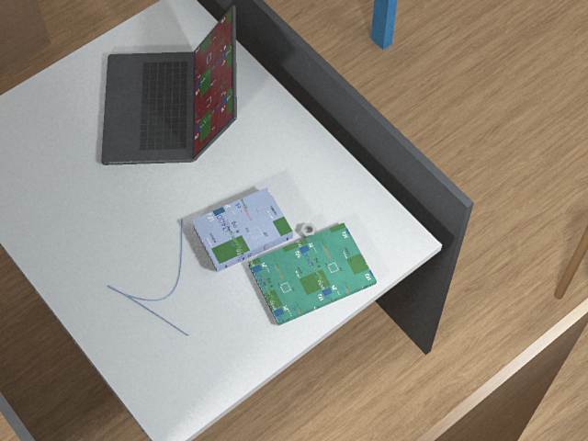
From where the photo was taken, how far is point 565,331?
6.511 ft

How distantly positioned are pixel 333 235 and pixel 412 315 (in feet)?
2.105

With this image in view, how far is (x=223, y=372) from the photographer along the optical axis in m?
2.265

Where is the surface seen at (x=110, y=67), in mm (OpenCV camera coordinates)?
(-462, -386, 2655)

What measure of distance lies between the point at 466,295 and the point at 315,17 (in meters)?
1.157

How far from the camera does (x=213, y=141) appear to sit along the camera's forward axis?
2450 mm

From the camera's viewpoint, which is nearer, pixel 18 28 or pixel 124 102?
pixel 124 102

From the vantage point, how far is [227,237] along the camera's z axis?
2.392 metres

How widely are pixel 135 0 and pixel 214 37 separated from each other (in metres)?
1.236

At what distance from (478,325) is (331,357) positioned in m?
0.447

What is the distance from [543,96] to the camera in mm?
3509

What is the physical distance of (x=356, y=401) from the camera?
9.800 feet

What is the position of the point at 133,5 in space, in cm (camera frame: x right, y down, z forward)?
(-56.4, -75.5, 370.5)

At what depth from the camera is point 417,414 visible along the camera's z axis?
9.738 ft

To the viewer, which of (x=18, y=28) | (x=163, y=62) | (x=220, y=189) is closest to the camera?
(x=220, y=189)

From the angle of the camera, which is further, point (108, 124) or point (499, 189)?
point (499, 189)

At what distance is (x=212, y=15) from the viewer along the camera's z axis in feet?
9.436
